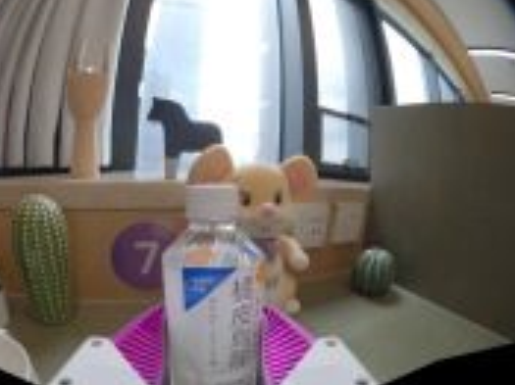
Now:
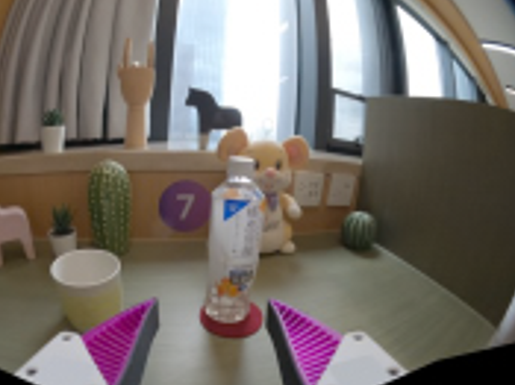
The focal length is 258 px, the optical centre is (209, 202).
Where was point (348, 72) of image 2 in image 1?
[334, 90]
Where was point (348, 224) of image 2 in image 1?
[363, 267]
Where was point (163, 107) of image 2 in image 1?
[130, 131]
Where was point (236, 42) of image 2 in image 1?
[213, 59]
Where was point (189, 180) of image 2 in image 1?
[151, 222]
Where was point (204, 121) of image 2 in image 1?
[171, 141]
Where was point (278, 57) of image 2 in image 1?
[258, 76]
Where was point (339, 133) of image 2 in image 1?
[328, 157]
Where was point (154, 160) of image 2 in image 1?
[104, 193]
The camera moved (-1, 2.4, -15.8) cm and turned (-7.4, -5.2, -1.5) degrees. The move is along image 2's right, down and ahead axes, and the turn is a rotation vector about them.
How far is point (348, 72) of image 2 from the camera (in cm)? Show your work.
In image 1: (334, 90)
Lens distortion: too large to triangulate
Depth by eye ≈ 116.9 cm
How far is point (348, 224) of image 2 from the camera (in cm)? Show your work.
In image 1: (363, 267)
Lens distortion: too large to triangulate
Depth by eye ≈ 56.3 cm
